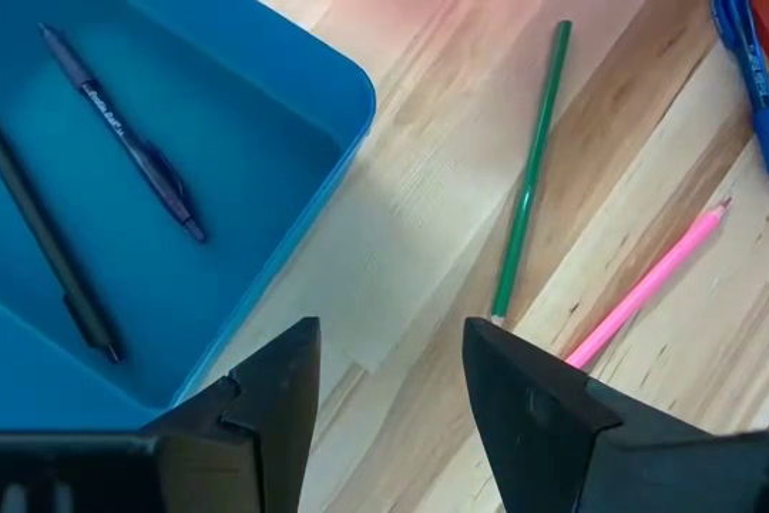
Input: Sweeping left in the camera image, does the gripper travel toward or away from the pink pencil at pixel (647,285)?
Output: Away from.
Input: Taking the gripper as zero, is the pink pencil at pixel (647,285)'s sideways error toward the camera's right or left?
Output: Right.
Input: If the image were rotated by four quarter turns, would the green pencil at pixel (530,170) sit on the left or right?
Output: Right.
Input: Using top-left origin pixel coordinates, which of the pink pencil at pixel (647,285) or the green pencil at pixel (530,170) has the minimum vertical coordinate?
Output: The green pencil.
Input: If a spotlight crossed the photo starting at the right edge, would it light the blue bin at pixel (184,185) before or after lighting the centre?
Output: After.
Input: From the camera's view, does the green pencil at pixel (530,170) add to the count of things on the gripper's right side?
Output: Yes.
